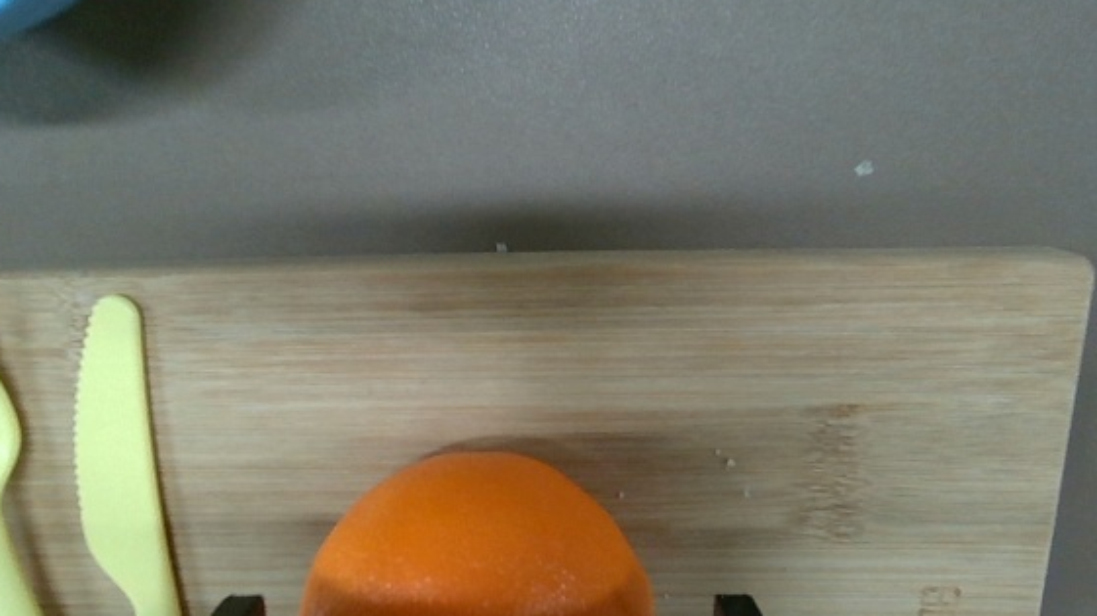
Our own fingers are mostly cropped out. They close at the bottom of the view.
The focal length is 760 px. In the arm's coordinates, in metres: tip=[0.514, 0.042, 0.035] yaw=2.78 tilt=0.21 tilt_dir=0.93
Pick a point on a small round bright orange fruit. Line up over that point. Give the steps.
Small round bright orange fruit: pixel (474, 609)
Going straight down, the gripper lands at: (492, 611)
Gap right in the image ≈ -0.001 m
Gap up in the image ≈ 0.016 m
Image right, in the arm's axes = (cos(yaw), sin(yaw)) = (cos(2.78), sin(2.78)) = (-0.935, 0.354)
Image up, in the arm's axes = (-sin(yaw), cos(yaw)) = (-0.354, -0.935)
Move = gap right * image right + gap up * image up = -0.001 * (-0.935, 0.354) + 0.016 * (-0.354, -0.935) = (-0.005, -0.015) m
Goal = tip + move = (0.514, 0.042) + (-0.005, -0.015) = (0.509, 0.027) m
Distance to move = sqrt((-0.005)^2 + (-0.015)^2) = 0.016 m
Lined up to begin with (within 0.02 m)? 0.016 < 0.02, so yes
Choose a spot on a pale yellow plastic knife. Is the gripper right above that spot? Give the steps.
Pale yellow plastic knife: pixel (124, 474)
Going straight down, the gripper lands at: (492, 611)
Gap right in the image ≈ -0.095 m
Gap up in the image ≈ 0.019 m
Image right, in the arm's axes = (cos(yaw), sin(yaw)) = (cos(2.78), sin(2.78)) = (-0.935, 0.354)
Image up, in the arm's axes = (-sin(yaw), cos(yaw)) = (-0.354, -0.935)
Move = gap right * image right + gap up * image up = -0.095 * (-0.935, 0.354) + 0.019 * (-0.354, -0.935) = (0.082, -0.051) m
Goal = tip + move = (0.514, 0.042) + (0.082, -0.051) = (0.596, -0.009) m
Distance to move = sqrt(0.082^2 + (-0.051)^2) = 0.097 m
Lined up (within 0.02 m)? 0.097 >= 0.02, so no
